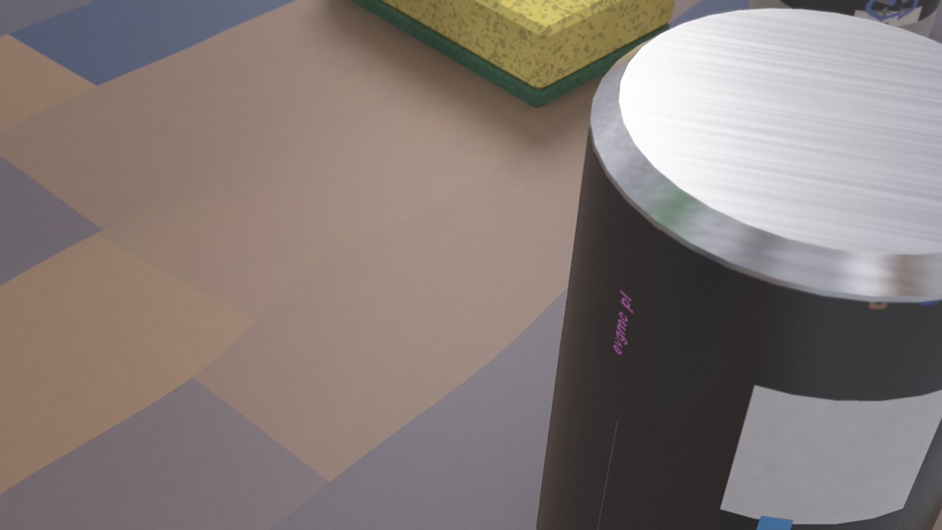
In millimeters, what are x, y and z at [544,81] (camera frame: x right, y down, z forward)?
(22, -55, 385)

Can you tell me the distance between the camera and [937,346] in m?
0.178

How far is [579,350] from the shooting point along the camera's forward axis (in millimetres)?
213

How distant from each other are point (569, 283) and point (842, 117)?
5.3 centimetres

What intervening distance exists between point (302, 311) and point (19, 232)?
81 millimetres

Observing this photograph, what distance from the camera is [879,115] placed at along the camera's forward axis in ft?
0.643

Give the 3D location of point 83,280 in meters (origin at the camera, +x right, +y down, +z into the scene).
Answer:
(-0.098, 0.004, 0.322)

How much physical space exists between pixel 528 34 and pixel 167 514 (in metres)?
0.182

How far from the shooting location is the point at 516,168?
367 mm

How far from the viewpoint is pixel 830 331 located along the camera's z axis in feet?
0.573

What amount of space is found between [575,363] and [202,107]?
204 mm

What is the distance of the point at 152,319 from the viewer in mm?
312

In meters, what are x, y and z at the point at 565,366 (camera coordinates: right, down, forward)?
(0.017, 0.018, 0.223)

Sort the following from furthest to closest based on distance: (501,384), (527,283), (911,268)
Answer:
(527,283), (501,384), (911,268)

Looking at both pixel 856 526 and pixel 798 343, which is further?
pixel 856 526

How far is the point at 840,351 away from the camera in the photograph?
0.177m

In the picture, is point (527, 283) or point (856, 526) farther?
point (527, 283)

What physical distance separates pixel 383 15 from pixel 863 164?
0.263 m

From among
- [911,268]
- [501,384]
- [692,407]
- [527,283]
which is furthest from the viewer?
[527,283]

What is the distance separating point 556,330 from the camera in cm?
31.6

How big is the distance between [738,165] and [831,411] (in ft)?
0.125

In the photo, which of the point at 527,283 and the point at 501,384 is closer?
the point at 501,384

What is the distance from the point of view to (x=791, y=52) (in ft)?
0.686
